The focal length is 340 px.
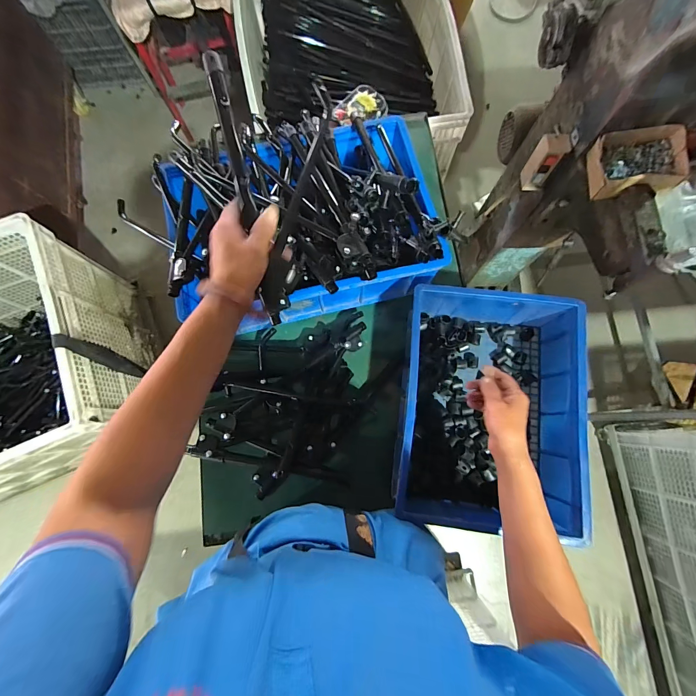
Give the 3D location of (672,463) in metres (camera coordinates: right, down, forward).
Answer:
(1.091, 0.387, 1.127)

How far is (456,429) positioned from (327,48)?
1.78 m

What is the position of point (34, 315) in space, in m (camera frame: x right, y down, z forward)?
(-1.299, -0.134, 1.387)

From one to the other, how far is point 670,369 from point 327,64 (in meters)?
2.06

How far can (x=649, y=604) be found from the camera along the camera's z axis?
1191 mm

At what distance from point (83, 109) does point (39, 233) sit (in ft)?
4.74

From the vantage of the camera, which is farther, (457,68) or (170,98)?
(170,98)

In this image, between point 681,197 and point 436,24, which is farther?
point 436,24

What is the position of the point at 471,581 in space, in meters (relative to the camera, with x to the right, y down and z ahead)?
(0.452, 0.857, 1.230)

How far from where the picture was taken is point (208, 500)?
2.231 feet

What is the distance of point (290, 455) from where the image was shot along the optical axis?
620mm

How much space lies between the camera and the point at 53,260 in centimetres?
103.1

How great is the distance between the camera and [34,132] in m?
1.36

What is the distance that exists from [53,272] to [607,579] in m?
2.19

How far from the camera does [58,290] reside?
39.31 inches

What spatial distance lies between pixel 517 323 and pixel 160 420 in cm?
69.4

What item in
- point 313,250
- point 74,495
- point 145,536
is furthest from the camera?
point 313,250

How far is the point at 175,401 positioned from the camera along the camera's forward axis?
0.33 metres

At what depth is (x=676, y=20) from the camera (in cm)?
49.0

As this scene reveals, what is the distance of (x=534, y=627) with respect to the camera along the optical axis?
1.283ft

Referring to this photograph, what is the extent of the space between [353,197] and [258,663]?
1.922ft

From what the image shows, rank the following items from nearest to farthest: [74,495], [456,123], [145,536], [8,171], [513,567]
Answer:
[74,495], [145,536], [513,567], [456,123], [8,171]

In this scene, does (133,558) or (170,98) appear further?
(170,98)
